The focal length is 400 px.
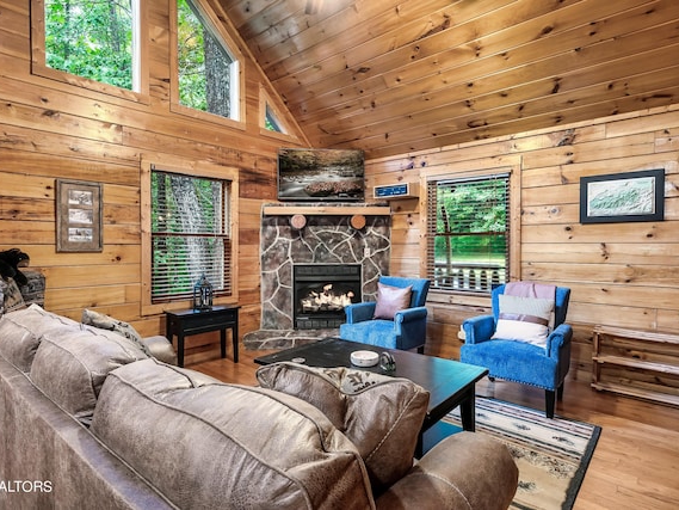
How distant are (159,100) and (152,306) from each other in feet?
6.80

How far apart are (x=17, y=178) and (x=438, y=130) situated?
13.3 ft

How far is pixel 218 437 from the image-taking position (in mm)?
707

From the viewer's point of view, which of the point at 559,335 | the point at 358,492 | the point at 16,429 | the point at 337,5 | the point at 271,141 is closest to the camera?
the point at 358,492

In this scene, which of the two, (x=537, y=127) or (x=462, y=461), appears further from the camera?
(x=537, y=127)

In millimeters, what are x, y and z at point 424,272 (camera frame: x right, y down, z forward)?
(1014, 215, 4871)

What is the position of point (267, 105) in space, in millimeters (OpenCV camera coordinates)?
(-911, -1892, 5075)

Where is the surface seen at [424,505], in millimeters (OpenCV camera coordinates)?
(189, 562, 909)

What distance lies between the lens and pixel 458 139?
15.0 ft

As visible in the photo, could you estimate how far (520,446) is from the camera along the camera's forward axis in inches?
103

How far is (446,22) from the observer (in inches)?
139

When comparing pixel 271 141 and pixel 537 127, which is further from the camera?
pixel 271 141

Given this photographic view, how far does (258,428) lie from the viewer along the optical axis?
2.30 feet

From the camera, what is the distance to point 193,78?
439 cm

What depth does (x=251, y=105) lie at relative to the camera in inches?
190

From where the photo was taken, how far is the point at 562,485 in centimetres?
220

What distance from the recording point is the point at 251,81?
482 cm

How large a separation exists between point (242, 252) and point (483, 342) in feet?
9.29

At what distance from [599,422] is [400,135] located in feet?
11.3

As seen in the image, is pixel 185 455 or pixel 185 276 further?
pixel 185 276

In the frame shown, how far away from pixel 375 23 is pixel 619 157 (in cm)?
254

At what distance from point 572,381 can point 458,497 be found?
11.3 ft

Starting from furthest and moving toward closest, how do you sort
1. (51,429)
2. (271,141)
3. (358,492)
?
(271,141) → (51,429) → (358,492)
